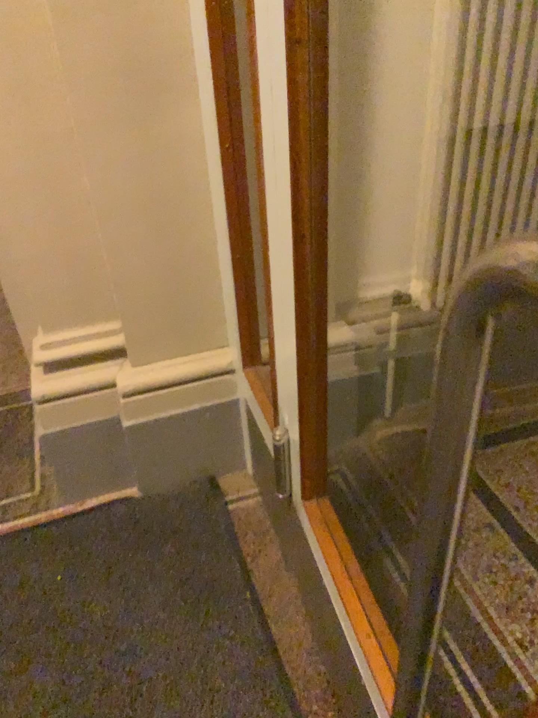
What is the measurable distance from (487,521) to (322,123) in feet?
4.13

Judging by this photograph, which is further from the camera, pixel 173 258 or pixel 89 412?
pixel 89 412

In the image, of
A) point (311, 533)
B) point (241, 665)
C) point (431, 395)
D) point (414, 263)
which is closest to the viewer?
point (311, 533)

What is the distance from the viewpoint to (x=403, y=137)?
162cm

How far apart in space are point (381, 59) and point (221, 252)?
2.04ft

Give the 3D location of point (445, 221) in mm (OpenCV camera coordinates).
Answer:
(493, -359, 1669)

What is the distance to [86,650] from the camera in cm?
140

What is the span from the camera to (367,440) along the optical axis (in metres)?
1.93

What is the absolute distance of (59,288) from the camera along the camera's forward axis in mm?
1503

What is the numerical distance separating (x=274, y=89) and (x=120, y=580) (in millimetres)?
1250

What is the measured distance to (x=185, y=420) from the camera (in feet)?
5.51

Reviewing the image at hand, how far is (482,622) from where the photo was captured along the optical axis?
50.3 inches

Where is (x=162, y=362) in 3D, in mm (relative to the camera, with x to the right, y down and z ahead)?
(-282, 28, 1612)

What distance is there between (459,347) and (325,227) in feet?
1.66

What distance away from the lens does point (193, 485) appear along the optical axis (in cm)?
179

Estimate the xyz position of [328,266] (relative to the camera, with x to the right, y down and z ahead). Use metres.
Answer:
(0.16, -0.22, 1.58)

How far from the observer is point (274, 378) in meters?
1.21

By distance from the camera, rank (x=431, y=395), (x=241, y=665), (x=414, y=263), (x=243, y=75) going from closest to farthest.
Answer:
(x=243, y=75), (x=241, y=665), (x=431, y=395), (x=414, y=263)

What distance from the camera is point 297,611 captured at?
57.3 inches

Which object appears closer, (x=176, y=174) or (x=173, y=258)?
(x=176, y=174)

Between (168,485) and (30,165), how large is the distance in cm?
95

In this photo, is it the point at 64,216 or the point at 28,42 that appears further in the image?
the point at 64,216

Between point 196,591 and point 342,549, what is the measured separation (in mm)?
567
